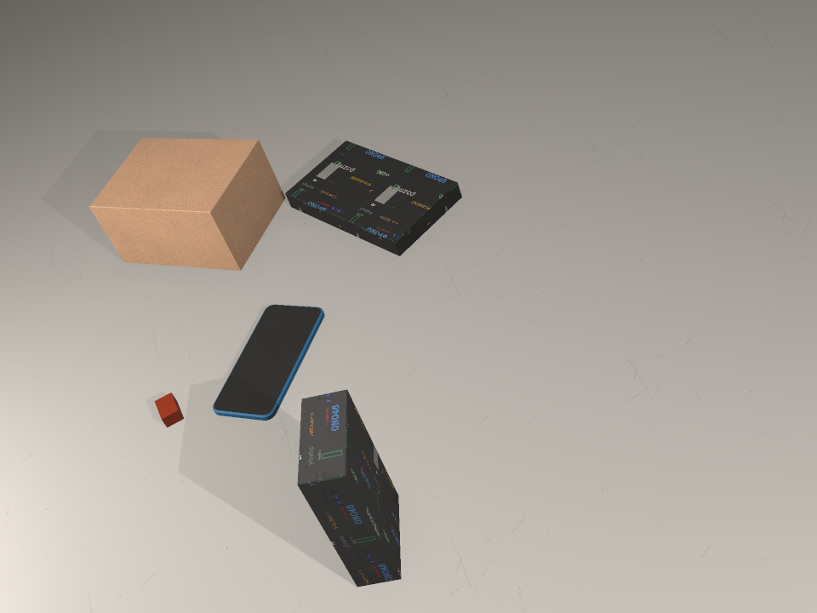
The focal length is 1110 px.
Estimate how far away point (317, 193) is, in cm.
134.9
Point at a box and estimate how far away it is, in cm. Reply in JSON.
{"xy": [190, 203], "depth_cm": 128.3}
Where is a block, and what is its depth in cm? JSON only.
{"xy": [168, 409], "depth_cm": 117.2}
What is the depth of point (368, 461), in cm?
94.6
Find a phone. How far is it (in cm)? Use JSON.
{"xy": [269, 362], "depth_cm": 119.1}
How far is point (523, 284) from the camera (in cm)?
117.9
